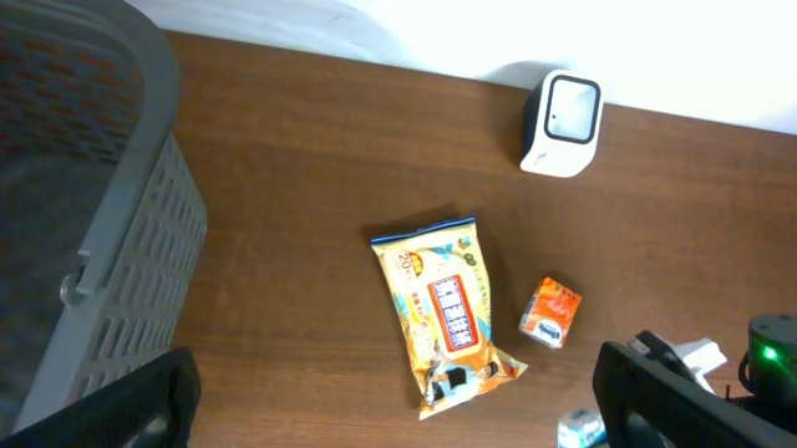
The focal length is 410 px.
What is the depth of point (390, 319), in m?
0.505
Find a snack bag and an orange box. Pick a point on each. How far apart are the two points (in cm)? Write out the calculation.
Snack bag: at (430, 256), depth: about 50.0 cm
Orange box: at (549, 315), depth: about 51.6 cm
Offset across the image: about 17.2 cm
Depth offset = 51.6 - 50.0 = 1.6 cm
Distance = sqrt(offset across the image^2 + depth offset^2) = sqrt(17.2^2 + 1.6^2) = 17.3 cm
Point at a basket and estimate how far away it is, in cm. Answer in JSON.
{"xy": [84, 159], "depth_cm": 47.0}
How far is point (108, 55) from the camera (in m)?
0.285
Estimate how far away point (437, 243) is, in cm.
50.9
